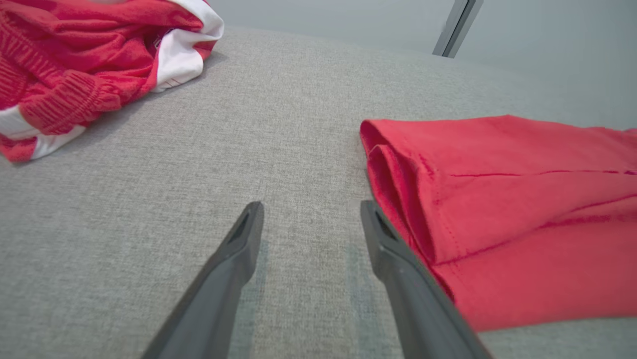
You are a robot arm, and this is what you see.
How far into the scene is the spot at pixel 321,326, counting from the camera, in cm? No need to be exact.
~11 cm
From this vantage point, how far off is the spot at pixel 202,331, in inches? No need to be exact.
~2 in
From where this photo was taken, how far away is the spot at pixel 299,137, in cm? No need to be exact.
~17 cm
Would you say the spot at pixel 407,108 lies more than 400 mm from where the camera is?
no
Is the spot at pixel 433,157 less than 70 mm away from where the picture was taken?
no
